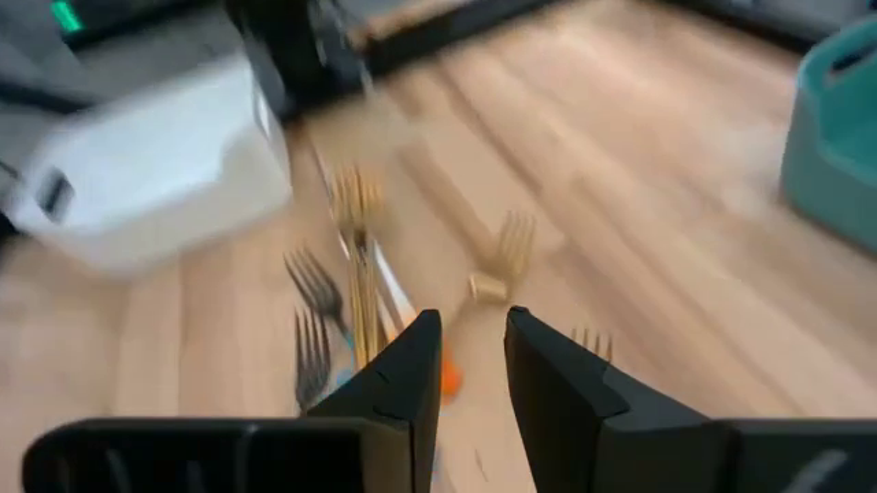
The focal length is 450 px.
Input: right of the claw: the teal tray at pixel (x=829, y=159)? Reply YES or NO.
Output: YES
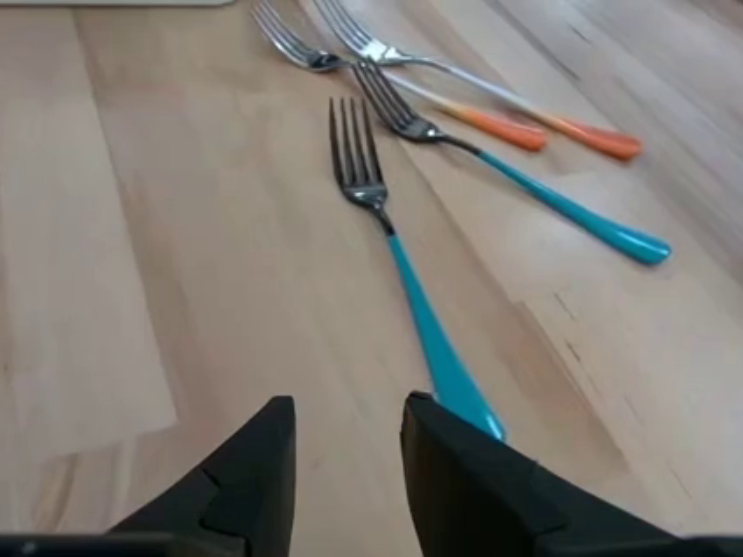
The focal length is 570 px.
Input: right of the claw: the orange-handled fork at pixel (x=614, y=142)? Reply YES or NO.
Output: YES
